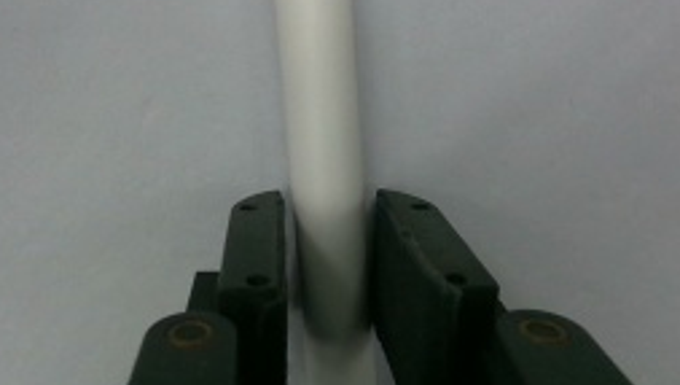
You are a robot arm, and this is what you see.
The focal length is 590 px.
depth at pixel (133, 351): 118 mm.
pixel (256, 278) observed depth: 73 mm.
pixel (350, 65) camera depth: 95 mm.
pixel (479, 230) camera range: 114 mm.
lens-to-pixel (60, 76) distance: 111 mm.
